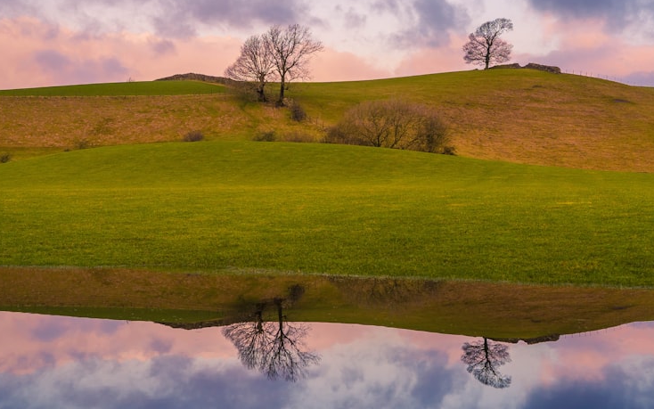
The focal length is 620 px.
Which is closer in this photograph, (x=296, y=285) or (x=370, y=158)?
(x=296, y=285)

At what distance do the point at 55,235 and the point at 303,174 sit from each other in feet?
79.0

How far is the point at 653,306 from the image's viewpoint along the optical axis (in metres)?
16.4

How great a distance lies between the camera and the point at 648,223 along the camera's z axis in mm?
27019

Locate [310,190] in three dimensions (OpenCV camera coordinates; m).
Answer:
(-1.04, -0.93, 40.53)

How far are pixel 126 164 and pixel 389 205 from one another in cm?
3083

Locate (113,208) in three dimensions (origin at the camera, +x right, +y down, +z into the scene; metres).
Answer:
(-11.39, 0.21, 34.37)

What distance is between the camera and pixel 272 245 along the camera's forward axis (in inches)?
1032

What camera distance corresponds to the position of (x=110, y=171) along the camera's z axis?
175 ft

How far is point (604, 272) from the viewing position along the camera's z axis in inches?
817

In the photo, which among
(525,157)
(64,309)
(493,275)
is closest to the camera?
(64,309)

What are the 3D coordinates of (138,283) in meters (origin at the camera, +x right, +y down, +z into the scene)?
(-6.08, 2.55, 20.89)

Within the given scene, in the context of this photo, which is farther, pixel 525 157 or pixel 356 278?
pixel 525 157

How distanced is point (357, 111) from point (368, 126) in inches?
91.0

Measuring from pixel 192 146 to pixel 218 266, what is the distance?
39270mm

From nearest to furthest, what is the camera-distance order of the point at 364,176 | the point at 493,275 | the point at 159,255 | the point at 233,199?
1. the point at 493,275
2. the point at 159,255
3. the point at 233,199
4. the point at 364,176

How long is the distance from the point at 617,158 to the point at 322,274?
6561 centimetres

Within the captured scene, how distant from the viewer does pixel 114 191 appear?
41.5 meters

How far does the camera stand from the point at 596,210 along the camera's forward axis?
29948mm

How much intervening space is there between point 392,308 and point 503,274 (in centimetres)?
603

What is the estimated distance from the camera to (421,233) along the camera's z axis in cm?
2689

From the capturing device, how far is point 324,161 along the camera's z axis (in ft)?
177
